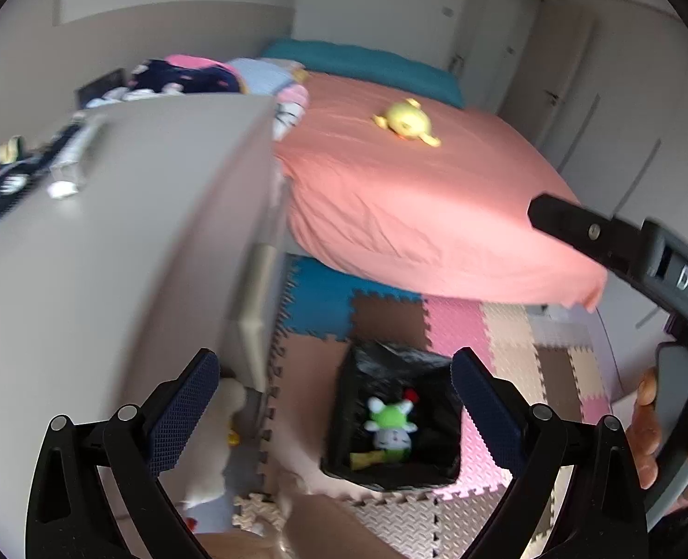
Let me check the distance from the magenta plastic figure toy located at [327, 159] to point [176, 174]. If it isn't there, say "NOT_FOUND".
NOT_FOUND
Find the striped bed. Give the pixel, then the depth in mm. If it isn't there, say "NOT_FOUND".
NOT_FOUND
